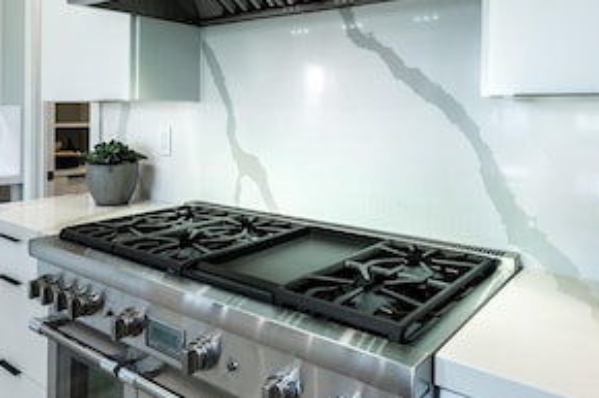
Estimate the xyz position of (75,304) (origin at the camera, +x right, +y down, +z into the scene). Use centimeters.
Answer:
(-59, 26, 136)

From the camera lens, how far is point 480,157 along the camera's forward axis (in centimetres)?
136

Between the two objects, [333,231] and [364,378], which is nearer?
[364,378]

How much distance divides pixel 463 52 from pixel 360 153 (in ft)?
1.38

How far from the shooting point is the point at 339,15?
1530mm

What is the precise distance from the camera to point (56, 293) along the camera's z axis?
4.65 ft

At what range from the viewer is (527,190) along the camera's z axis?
1311 millimetres

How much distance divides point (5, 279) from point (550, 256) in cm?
167

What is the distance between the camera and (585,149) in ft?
4.03

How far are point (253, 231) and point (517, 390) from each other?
2.88ft

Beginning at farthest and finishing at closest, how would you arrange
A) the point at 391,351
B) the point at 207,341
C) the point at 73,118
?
the point at 73,118, the point at 207,341, the point at 391,351

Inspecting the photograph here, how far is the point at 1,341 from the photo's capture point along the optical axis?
1.82 metres

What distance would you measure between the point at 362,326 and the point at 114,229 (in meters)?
0.91

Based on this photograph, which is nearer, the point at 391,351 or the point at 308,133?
the point at 391,351

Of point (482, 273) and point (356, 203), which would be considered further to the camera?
point (356, 203)

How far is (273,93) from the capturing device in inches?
68.0

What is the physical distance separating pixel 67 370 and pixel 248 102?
3.33 feet

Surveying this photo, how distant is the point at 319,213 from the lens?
1.69 meters

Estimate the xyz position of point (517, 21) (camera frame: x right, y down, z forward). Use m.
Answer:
(0.42, -0.35, 0.98)

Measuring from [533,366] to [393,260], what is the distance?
47cm

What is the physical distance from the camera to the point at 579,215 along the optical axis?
1.26 metres

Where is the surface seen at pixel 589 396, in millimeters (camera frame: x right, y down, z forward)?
(378, 249, 768)

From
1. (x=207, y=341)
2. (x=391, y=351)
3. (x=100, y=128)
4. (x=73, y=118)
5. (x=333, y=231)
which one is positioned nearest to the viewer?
(x=391, y=351)
